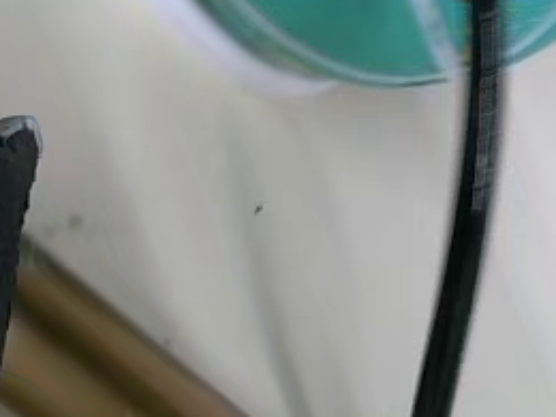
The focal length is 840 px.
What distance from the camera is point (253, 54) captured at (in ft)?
0.868

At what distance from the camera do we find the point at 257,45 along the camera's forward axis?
0.256 m

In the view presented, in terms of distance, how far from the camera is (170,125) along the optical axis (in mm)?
265

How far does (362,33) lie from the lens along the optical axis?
0.232 meters

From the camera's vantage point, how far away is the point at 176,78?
276 millimetres

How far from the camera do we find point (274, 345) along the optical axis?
25.0 cm
